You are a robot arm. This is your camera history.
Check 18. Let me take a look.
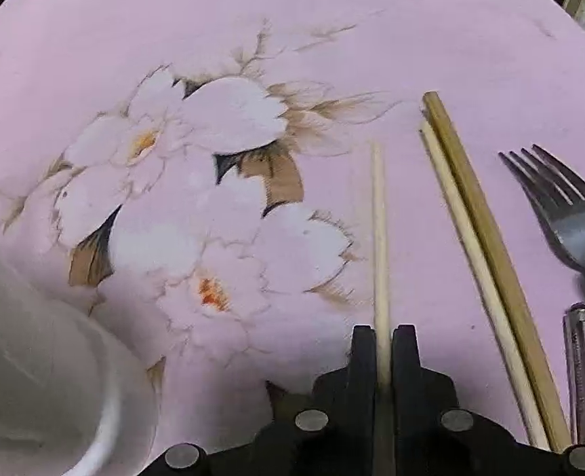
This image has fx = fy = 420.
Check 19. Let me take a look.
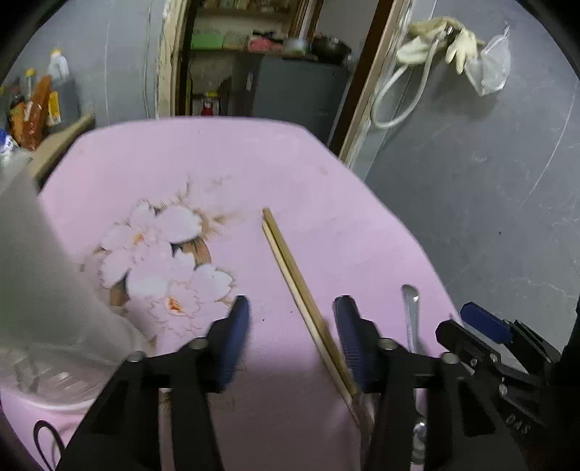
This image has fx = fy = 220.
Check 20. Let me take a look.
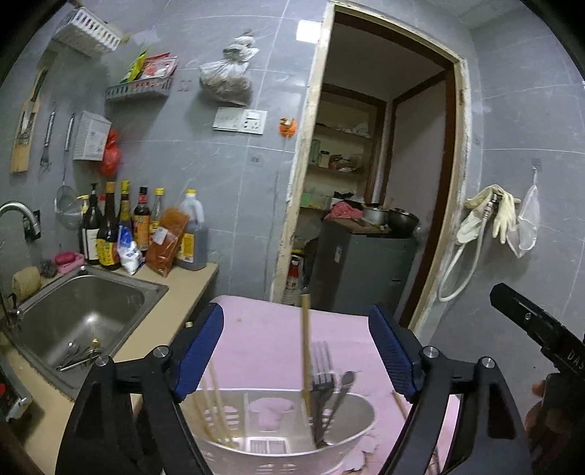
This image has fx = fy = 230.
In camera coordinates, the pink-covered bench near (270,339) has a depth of forty-three centimetres.
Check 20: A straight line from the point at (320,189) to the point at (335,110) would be eighty-one centimetres long.
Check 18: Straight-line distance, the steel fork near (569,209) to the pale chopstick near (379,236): seven centimetres.
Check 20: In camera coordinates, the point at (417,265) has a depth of one hundred twenty-three centimetres.
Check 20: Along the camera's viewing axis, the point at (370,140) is one hundred eighty-six centimetres out.
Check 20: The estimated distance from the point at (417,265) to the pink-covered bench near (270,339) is one hundred fourteen centimetres.
